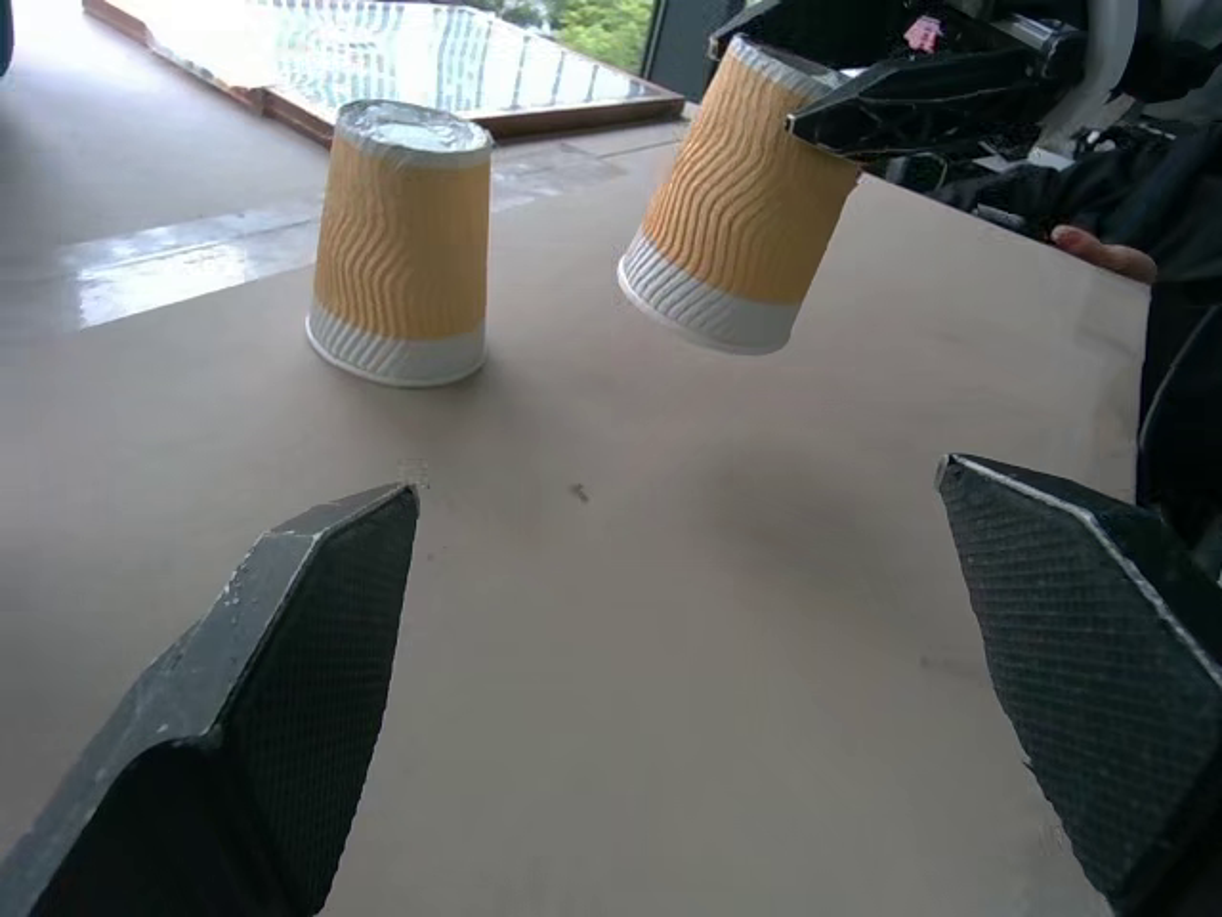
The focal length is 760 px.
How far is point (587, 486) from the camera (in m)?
0.258
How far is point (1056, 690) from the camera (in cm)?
7.6
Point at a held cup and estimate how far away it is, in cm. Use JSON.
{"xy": [739, 199], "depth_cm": 24.0}
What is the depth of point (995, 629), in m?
0.087
